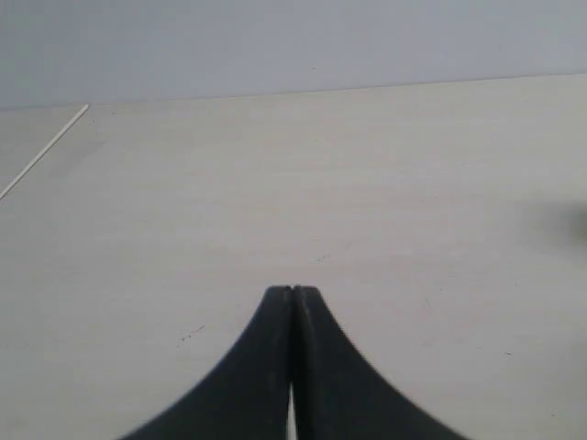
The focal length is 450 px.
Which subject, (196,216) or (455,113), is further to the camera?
(455,113)

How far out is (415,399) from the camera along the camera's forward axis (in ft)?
0.901

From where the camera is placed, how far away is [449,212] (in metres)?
0.411

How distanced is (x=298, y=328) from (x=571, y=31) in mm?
648

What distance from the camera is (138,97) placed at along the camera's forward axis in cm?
66.6

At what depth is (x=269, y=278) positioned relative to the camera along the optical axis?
0.366 meters

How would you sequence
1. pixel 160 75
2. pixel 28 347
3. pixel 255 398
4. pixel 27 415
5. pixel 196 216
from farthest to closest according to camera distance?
pixel 160 75 → pixel 196 216 → pixel 28 347 → pixel 27 415 → pixel 255 398

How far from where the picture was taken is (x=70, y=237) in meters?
0.432

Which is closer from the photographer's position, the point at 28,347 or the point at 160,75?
the point at 28,347

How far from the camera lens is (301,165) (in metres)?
0.497

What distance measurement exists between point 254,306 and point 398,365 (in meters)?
0.112

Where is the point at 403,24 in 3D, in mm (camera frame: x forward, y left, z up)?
(584, -143, 225)

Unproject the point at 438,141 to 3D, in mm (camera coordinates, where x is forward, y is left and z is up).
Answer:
(512, -166, 65)

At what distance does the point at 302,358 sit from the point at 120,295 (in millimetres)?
312

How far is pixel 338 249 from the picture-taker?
0.385 meters

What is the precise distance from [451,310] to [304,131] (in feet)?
0.998

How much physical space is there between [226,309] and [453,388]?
16.5 centimetres

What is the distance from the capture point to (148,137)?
58.3 centimetres

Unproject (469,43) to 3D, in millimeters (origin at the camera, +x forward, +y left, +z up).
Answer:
(595, -232, 204)

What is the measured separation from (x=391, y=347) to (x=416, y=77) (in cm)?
43.4

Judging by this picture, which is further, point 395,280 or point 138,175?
point 138,175

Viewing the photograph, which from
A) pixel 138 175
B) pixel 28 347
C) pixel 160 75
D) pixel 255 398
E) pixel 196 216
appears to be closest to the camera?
pixel 255 398

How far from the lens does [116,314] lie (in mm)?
349
